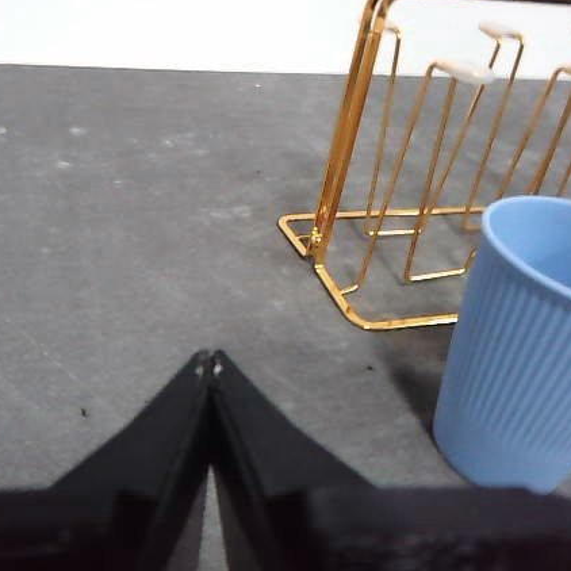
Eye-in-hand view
Q: in the end effector's frame, how should the end effector translate to align with the cup near (537, 378)? Right by 11.9 cm / down by 5.1 cm.
gripper pushed 17 cm where it points... still short of the cup near (537, 378)? True or false? False.
